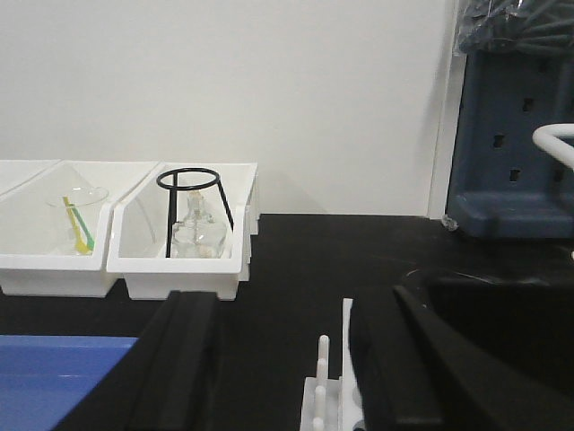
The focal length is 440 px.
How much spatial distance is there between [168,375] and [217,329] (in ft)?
0.083

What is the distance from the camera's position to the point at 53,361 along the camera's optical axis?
0.423 m

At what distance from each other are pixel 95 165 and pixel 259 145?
0.856 feet

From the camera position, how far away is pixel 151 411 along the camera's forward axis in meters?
0.071

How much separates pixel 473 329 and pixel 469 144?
12.26 inches

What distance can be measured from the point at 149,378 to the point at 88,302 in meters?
0.518

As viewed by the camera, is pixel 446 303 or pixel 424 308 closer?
pixel 424 308

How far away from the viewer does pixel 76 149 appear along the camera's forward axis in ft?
2.508

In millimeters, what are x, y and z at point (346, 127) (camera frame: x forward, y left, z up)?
(726, -95, 122)

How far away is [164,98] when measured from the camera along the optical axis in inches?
28.47

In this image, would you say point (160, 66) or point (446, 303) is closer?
point (446, 303)

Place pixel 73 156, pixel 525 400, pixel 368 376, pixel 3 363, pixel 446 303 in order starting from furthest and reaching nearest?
pixel 73 156, pixel 446 303, pixel 3 363, pixel 368 376, pixel 525 400

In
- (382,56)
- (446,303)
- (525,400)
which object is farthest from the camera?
(382,56)

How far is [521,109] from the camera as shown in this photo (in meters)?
0.673

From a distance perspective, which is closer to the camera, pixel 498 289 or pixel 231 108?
pixel 498 289

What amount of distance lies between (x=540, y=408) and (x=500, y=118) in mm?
694

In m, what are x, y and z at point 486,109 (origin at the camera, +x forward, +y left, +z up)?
(0.676, -0.297, 0.140)

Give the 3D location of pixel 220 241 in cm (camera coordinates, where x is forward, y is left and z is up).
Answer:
(60.8, 9.3, -5.3)

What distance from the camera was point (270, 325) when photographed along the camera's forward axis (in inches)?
19.64

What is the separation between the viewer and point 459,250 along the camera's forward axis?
65.7 centimetres

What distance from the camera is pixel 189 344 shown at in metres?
0.089

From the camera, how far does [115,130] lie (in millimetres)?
748

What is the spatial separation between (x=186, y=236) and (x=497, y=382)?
52.9 cm
